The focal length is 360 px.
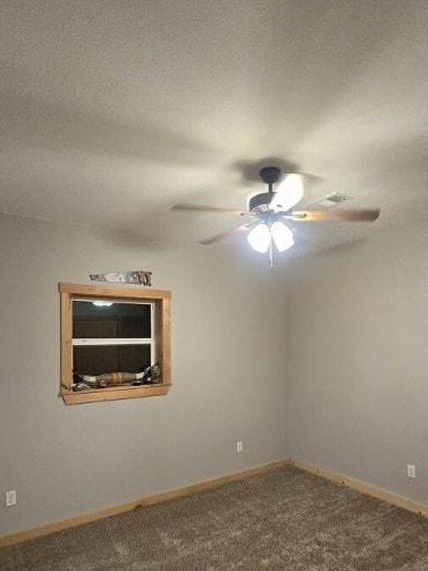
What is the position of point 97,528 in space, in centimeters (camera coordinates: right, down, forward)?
(-102, 213, 293)

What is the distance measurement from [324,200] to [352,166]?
1.61 feet

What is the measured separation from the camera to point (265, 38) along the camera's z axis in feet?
4.55

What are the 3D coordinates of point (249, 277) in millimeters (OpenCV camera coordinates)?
(435, -58, 4472)

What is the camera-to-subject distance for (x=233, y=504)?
3.30m

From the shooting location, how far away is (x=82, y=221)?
339cm

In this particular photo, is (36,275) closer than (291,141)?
No

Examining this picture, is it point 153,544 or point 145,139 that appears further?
point 153,544

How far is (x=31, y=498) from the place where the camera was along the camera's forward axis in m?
2.85

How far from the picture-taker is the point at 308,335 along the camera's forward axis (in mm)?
4415

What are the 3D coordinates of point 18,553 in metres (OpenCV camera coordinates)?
(-1.50, 2.07, 2.57)

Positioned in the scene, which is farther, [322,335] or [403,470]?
[322,335]

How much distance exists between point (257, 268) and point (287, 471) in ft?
8.29

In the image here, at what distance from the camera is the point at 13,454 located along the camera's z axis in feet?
9.33

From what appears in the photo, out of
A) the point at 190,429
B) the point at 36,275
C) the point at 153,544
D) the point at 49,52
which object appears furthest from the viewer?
the point at 190,429

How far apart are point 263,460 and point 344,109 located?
3846 mm

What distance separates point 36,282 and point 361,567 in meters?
3.36

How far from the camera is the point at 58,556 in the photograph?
2514 millimetres

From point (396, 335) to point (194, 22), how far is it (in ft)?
10.4

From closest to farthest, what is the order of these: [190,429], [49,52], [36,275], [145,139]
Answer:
1. [49,52]
2. [145,139]
3. [36,275]
4. [190,429]

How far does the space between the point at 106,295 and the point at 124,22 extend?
246 centimetres

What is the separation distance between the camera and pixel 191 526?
2921 millimetres

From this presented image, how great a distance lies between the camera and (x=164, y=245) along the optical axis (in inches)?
154
